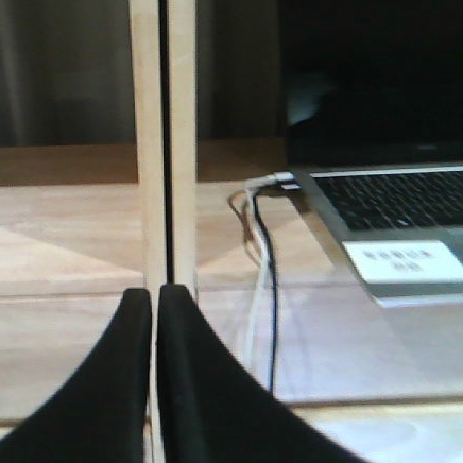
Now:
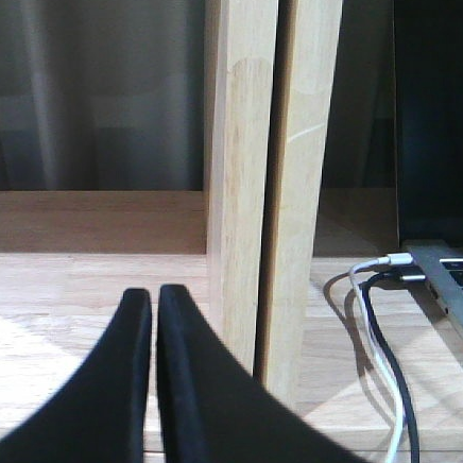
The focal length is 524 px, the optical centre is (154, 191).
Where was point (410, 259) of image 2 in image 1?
[290, 176]
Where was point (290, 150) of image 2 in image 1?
[174, 71]
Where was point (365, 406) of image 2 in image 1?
[246, 259]
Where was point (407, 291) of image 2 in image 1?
[286, 197]
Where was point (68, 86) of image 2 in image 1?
[33, 61]
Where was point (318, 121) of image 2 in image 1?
[188, 51]
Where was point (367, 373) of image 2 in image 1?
[250, 242]
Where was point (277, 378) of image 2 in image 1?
[181, 233]
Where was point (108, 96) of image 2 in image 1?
[67, 69]
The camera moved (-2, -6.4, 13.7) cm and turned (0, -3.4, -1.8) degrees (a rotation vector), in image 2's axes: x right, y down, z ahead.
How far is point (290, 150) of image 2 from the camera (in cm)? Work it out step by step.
Match in image 1: (174, 71)
Lens distortion: small
Without the rotation = (174, 71) rotated by (0, 3.4, 1.8) degrees = (209, 72)
Parallax in x = 209 - 290 = -81 px
Pixels from centre = 209 - 154 = 55 px
Depth = (focal length * move right - pixels from centre * move ahead) / parallax = (524 * (-2) - 55 * 13.7) / (-81) = (-1048 - 753.5) / (-81) = -1801.5 / (-81) = 22.2 cm
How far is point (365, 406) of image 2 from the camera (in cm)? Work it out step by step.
Match in image 1: (246, 259)
Lens distortion: small
Without the rotation = (246, 259) rotated by (0, 3.4, 1.8) degrees = (276, 263)
Parallax in y = 263 - 406 = -143 px
Pixels from centre = 263 - 191 = 72 px
Depth = (focal length * move down - pixels from centre * move ahead) / parallax = (524 * (-6.4) - 72 * 13.7) / (-143) = (-3353.6 - 986.4) / (-143) = -4340 / (-143) = 30.3 cm
